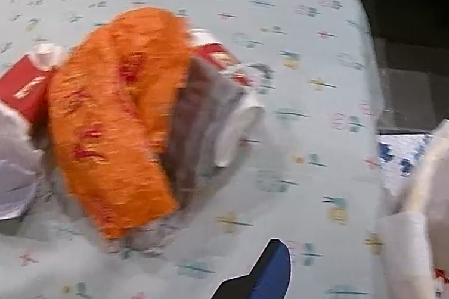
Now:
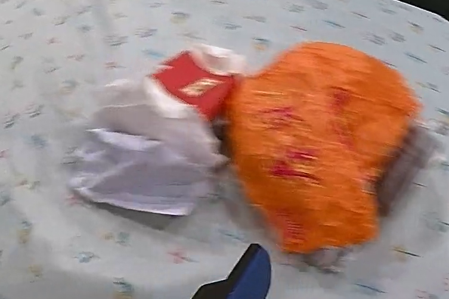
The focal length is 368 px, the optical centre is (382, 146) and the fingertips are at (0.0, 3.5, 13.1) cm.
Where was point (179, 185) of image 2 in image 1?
[19, 189]
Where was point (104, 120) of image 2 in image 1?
out of view
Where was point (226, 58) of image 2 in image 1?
[50, 52]
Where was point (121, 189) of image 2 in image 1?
out of view
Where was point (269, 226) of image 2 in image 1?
[89, 214]
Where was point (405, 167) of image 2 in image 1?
[202, 124]
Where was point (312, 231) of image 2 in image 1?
[114, 213]
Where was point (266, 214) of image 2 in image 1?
[84, 202]
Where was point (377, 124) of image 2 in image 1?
[160, 82]
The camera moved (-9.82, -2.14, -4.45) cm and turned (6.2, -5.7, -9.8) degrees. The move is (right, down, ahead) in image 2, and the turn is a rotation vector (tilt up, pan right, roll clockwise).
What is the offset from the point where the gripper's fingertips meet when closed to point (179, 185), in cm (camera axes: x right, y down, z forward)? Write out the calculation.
In image 1: (19, 189)
Lens distortion: too large to triangulate
Depth ≈ 20.7 cm
Right of the camera ≈ -12.9 cm
Down from the camera ≈ 2.5 cm
Offset = (right, down, depth) - fingertips = (-12.9, 2.5, 20.7) - (0.0, 3.5, 13.1) = (-12.9, -1.0, 7.6) cm
Between the fingers? no
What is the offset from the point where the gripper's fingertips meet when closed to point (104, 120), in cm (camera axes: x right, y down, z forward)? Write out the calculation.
In image 1: out of view, so can't triangulate
Depth ≈ 19.2 cm
Right of the camera ≈ -18.4 cm
Down from the camera ≈ -1.7 cm
Offset = (right, down, depth) - fingertips = (-18.4, -1.7, 19.2) - (0.0, 3.5, 13.1) = (-18.4, -5.2, 6.1) cm
Between the fingers? no
